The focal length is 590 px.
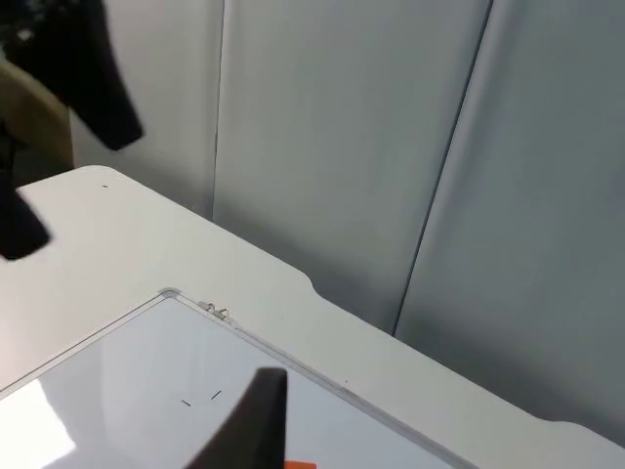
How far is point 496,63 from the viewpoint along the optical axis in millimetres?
664

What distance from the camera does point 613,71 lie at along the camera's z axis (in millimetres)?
601

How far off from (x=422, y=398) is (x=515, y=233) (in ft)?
0.763

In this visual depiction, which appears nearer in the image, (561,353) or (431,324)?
(561,353)

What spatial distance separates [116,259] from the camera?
87.4 centimetres

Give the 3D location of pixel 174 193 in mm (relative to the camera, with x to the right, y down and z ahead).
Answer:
(-254, -107, 1103)

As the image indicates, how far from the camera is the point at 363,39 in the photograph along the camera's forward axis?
75.0 centimetres

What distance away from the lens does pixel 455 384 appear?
76.8cm

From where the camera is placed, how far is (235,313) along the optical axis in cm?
81.5

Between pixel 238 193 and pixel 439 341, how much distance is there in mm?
409

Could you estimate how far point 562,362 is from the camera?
761mm

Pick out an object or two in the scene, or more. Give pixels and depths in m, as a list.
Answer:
- partition wall (342, 147): 0.835 m

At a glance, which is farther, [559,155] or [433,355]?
[433,355]

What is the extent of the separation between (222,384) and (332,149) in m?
0.363

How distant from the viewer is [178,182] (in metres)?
1.085

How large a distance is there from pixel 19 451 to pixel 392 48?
60.4 centimetres

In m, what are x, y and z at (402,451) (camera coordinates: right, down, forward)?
(0.100, 0.220, 0.657)
